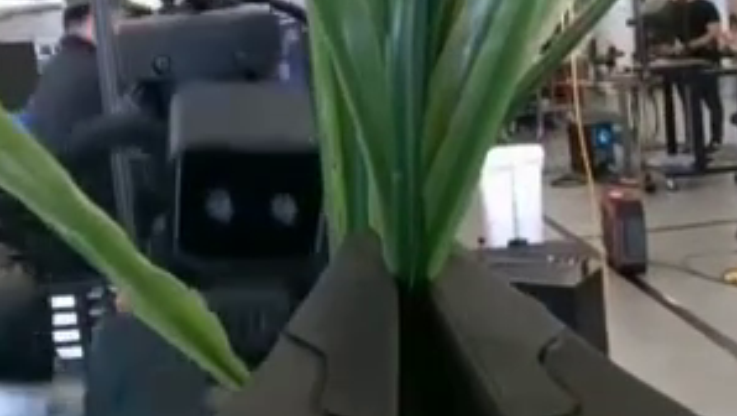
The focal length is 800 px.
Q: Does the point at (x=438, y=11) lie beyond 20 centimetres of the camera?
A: No
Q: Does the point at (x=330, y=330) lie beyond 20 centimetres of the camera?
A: No
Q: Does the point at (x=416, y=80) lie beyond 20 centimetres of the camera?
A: No
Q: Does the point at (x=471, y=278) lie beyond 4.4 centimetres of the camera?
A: Yes
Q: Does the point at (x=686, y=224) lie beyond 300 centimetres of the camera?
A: Yes
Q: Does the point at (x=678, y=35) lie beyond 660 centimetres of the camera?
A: No
